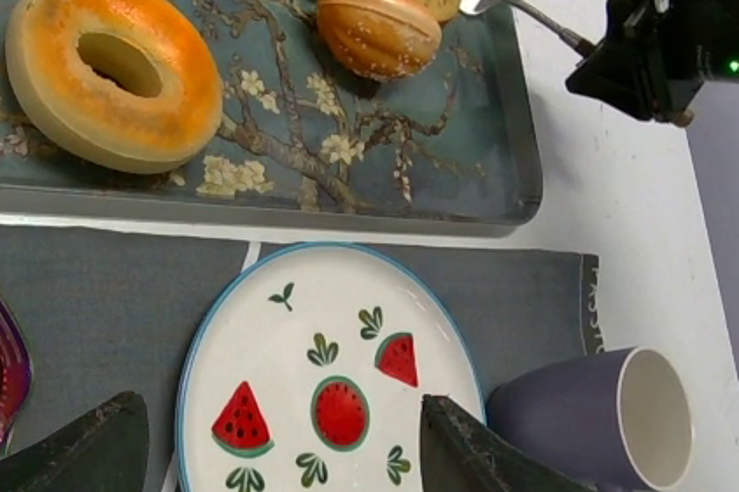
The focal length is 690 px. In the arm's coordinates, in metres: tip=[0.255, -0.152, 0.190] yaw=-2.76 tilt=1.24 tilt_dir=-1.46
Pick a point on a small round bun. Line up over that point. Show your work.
Small round bun: at (377, 28)
Where the gripper would land: (41, 459)
Error right in the image ~ 0.144 m
Error up in the image ~ 0.244 m
Image right, in the arm's axes = (cos(yaw), sin(yaw)) = (cos(-2.76), sin(-2.76)) = (-0.928, -0.372)
Image up, in the arm's axes = (-sin(yaw), cos(yaw)) = (0.372, -0.928)
Move = error right * image right + error up * image up = 0.144 * (-0.928, -0.372) + 0.244 * (0.372, -0.928) = (-0.043, -0.280) m
Goal = tip + move = (0.255, -0.152) + (-0.043, -0.280) = (0.212, -0.432) m
Length of the move = sqrt((-0.043)**2 + (-0.280)**2) = 0.283 m
Lined up to begin with (within 0.02 m)? 0.283 >= 0.02, so no
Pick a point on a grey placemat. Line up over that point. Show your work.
Grey placemat: at (74, 291)
Where the gripper would land: (41, 459)
Error right in the image ~ 0.007 m
Error up in the image ~ 0.074 m
Image right, in the arm's axes = (cos(yaw), sin(yaw)) = (cos(-2.76), sin(-2.76)) = (-0.928, -0.372)
Image up, in the arm's axes = (-sin(yaw), cos(yaw)) = (0.372, -0.928)
Move = error right * image right + error up * image up = 0.007 * (-0.928, -0.372) + 0.074 * (0.372, -0.928) = (0.021, -0.071) m
Goal = tip + move = (0.255, -0.152) + (0.021, -0.071) = (0.276, -0.223) m
Length of the move = sqrt(0.021**2 + (-0.071)**2) = 0.074 m
Lined up to begin with (within 0.02 m)? 0.074 >= 0.02, so no
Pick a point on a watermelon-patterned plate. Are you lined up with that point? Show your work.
Watermelon-patterned plate: at (240, 352)
Where the gripper would land: (41, 459)
Error right in the image ~ 0.090 m
Error up in the image ~ 0.058 m
Image right, in the arm's axes = (cos(yaw), sin(yaw)) = (cos(-2.76), sin(-2.76)) = (-0.928, -0.372)
Image up, in the arm's axes = (-sin(yaw), cos(yaw)) = (0.372, -0.928)
Move = error right * image right + error up * image up = 0.090 * (-0.928, -0.372) + 0.058 * (0.372, -0.928) = (-0.062, -0.087) m
Goal = tip + move = (0.255, -0.152) + (-0.062, -0.087) = (0.193, -0.239) m
Length of the move = sqrt((-0.062)**2 + (-0.087)**2) = 0.107 m
Lined up (within 0.02 m)? 0.107 >= 0.02, so no
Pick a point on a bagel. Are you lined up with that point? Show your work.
Bagel: at (114, 67)
Where the gripper would land: (41, 459)
Error right in the image ~ 0.006 m
Error up in the image ~ 0.173 m
Image right, in the arm's axes = (cos(yaw), sin(yaw)) = (cos(-2.76), sin(-2.76)) = (-0.928, -0.372)
Image up, in the arm's axes = (-sin(yaw), cos(yaw)) = (0.372, -0.928)
Move = error right * image right + error up * image up = 0.006 * (-0.928, -0.372) + 0.173 * (0.372, -0.928) = (0.059, -0.163) m
Goal = tip + move = (0.255, -0.152) + (0.059, -0.163) = (0.314, -0.315) m
Length of the move = sqrt(0.059**2 + (-0.163)**2) = 0.173 m
Lined up (within 0.02 m)? 0.173 >= 0.02, so no
